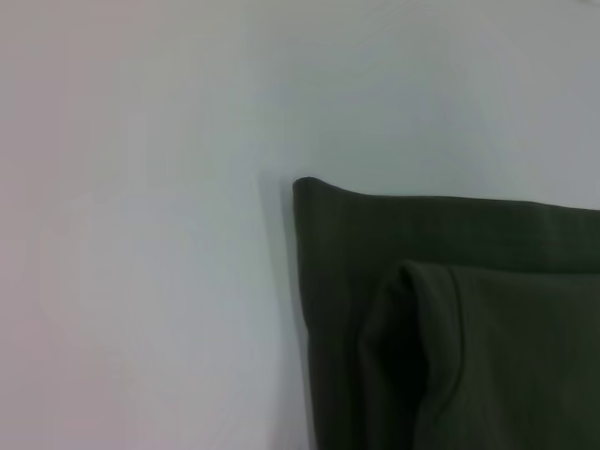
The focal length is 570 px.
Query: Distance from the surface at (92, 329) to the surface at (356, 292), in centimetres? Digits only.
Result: 10
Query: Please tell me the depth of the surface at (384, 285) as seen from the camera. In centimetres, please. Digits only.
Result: 24
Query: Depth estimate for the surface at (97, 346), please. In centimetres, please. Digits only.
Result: 19
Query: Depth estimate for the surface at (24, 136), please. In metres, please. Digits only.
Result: 0.21
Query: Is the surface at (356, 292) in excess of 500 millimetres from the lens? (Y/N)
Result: N
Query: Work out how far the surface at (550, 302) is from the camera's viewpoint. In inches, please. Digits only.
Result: 11
